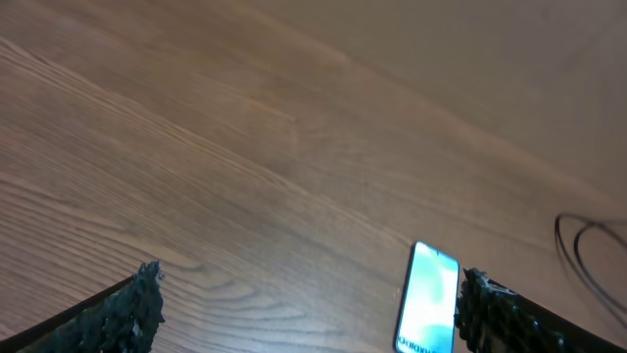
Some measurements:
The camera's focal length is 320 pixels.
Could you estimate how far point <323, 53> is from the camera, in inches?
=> 26.5 inches
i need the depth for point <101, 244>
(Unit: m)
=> 0.342 metres
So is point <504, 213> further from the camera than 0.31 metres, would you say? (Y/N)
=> Y
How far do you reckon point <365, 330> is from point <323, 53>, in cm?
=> 53.6 centimetres
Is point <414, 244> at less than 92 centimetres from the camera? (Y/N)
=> Y
